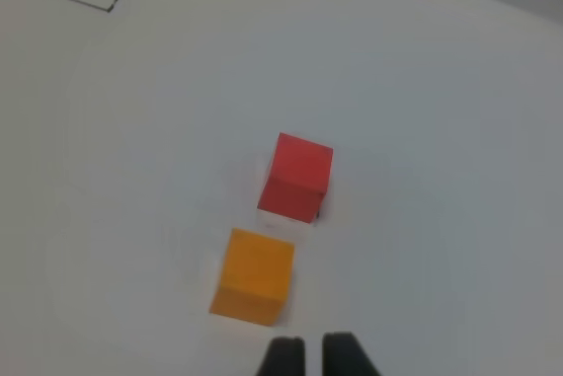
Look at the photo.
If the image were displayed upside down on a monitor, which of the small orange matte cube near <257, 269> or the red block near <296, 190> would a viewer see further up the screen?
the small orange matte cube
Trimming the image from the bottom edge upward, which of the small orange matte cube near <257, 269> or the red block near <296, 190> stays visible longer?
the red block
